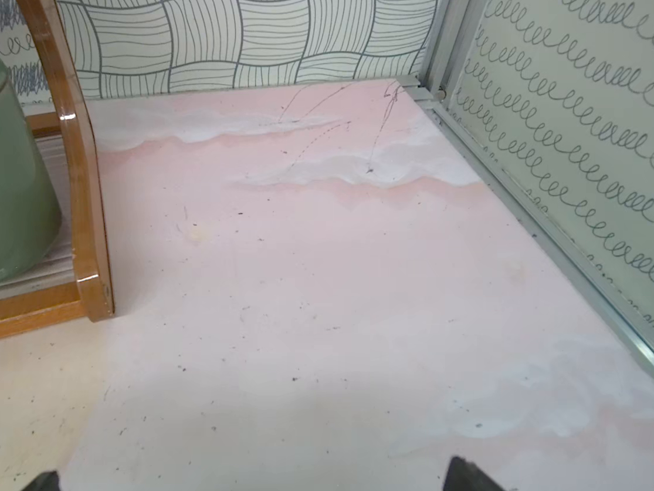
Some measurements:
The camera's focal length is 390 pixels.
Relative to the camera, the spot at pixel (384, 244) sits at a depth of 10.4 in.
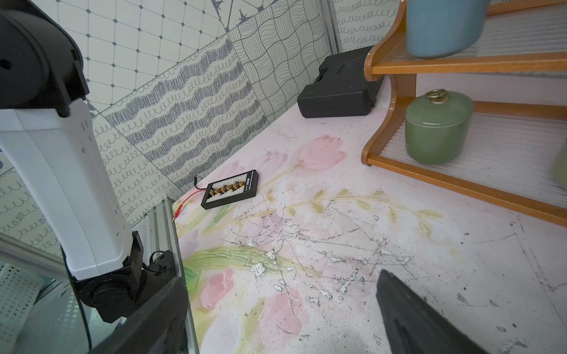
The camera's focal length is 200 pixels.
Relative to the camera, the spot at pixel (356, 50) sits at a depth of 22.6 in.
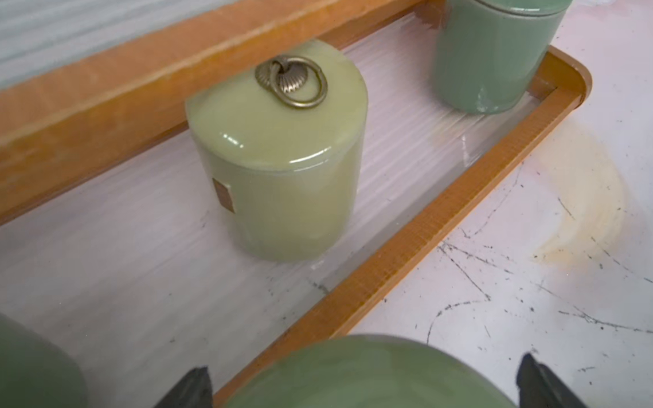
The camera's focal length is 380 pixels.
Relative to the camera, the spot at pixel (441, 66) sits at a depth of 10.9 in.
